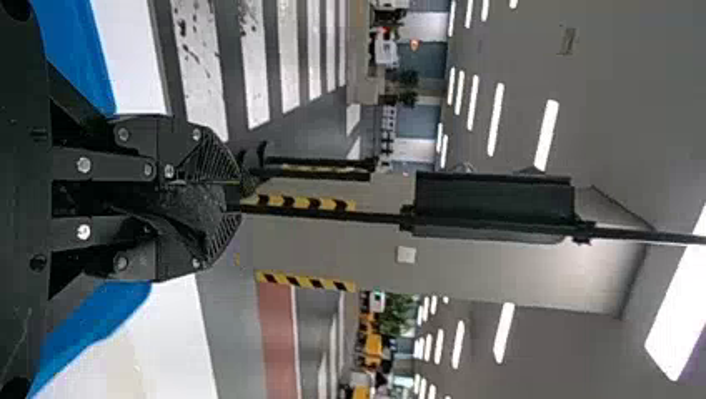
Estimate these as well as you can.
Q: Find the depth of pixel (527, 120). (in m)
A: Looks like 4.720 meters.
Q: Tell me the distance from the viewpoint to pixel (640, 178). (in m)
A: Approximately 2.418 meters.
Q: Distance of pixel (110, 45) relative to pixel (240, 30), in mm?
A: About 2160 millimeters apart.
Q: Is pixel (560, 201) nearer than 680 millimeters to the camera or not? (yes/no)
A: No.
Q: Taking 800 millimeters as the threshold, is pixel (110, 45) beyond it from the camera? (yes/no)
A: No.
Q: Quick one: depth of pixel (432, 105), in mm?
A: Looks like 13595 millimeters.
